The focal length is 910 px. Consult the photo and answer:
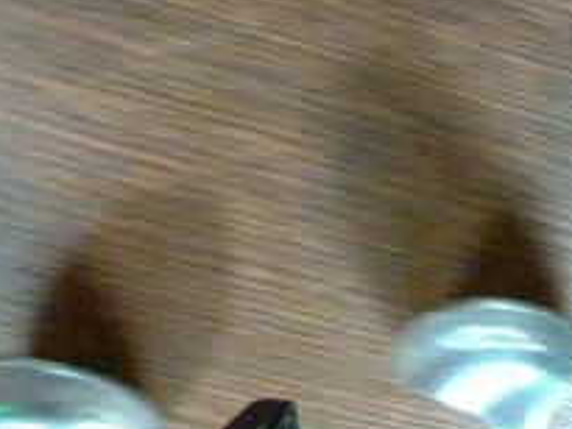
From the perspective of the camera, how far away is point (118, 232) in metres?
0.135

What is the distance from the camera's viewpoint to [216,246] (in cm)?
13.4

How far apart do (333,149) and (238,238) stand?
2.0cm

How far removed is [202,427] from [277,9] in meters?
0.071

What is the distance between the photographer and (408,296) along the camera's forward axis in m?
0.135

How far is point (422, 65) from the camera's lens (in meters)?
0.116

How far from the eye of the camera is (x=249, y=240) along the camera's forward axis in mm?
133

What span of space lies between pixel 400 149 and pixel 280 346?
0.038 m

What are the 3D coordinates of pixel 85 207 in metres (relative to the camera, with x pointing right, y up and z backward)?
(-0.027, 0.001, -0.134)

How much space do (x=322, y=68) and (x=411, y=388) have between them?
0.055 meters

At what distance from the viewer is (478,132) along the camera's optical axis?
0.393ft

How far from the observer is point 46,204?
134mm

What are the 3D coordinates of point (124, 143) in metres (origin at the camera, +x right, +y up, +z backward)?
(-0.021, 0.010, -0.128)

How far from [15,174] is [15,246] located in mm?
12

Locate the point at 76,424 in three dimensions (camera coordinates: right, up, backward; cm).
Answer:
(-2.9, -3.0, -14.6)

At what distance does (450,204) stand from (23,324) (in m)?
0.066

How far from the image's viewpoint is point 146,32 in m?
0.119

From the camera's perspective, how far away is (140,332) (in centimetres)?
14.4
